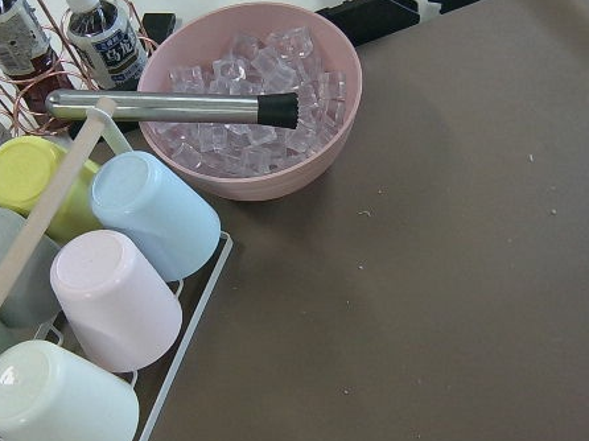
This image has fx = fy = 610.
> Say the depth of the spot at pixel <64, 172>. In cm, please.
Approx. 40.9 cm.
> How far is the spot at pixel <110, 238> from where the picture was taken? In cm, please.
Approx. 39.8 cm.
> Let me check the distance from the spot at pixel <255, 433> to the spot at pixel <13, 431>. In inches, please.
Approx. 7.5 in.
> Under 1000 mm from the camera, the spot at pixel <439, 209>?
Yes.
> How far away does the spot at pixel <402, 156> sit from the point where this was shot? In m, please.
Approx. 0.589 m.
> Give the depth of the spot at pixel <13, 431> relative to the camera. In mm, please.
Approx. 346 mm.
